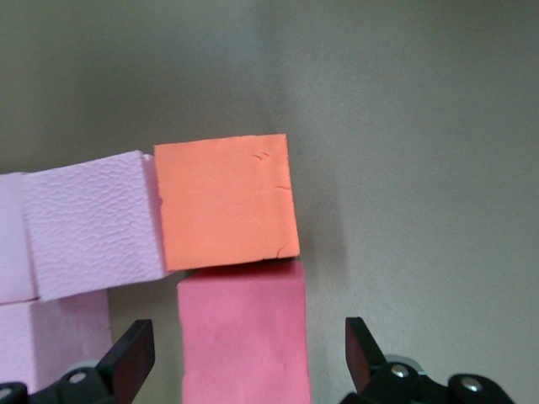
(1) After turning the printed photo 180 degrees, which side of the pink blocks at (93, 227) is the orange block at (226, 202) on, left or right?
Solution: Left
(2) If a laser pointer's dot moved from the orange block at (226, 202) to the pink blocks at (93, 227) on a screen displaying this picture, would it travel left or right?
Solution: Left
